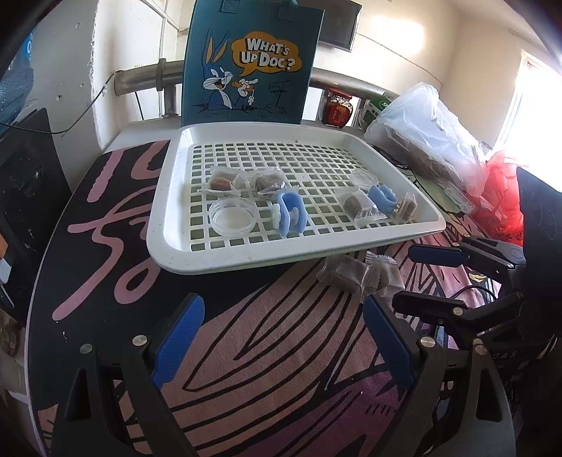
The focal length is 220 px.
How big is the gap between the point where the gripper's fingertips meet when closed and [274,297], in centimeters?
2.7

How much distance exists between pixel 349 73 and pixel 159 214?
6.170 feet

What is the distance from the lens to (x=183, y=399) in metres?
0.091

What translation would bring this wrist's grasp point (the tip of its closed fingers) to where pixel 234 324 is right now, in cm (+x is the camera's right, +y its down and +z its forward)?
(-3.2, 2.5, 0.4)

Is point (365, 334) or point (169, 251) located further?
point (365, 334)

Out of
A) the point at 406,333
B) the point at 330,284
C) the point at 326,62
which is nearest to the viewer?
the point at 406,333

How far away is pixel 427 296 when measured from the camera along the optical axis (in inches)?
4.53

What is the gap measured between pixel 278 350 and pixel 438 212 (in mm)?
251

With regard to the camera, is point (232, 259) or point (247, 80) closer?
point (232, 259)

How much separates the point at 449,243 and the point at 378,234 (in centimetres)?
17.6

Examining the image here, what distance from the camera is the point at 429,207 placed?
0.234 m

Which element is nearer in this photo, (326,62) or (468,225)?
(468,225)

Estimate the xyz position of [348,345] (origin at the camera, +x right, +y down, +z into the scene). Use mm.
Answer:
(48, 78, 136)

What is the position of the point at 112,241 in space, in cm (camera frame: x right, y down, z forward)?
(-15.6, 0.5, 15.4)

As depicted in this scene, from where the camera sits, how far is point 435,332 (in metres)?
0.148

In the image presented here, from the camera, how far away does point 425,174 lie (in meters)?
0.380

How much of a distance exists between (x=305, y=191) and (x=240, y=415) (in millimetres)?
218

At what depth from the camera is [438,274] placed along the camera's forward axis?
7.82 inches

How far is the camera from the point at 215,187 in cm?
19.2

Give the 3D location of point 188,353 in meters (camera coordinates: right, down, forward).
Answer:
(-0.060, 0.075, 0.113)

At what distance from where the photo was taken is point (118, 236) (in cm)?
15.9

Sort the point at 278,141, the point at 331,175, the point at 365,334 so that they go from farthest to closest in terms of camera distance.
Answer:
the point at 278,141, the point at 331,175, the point at 365,334

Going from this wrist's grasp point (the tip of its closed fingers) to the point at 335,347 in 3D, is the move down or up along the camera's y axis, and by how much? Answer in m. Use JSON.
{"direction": "down", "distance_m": 0.044}

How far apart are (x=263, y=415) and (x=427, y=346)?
0.099 m

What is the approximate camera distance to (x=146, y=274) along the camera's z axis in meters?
0.143

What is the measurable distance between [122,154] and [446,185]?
61.0cm

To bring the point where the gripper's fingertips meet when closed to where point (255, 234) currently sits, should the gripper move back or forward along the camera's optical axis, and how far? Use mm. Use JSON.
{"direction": "forward", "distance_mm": 48}
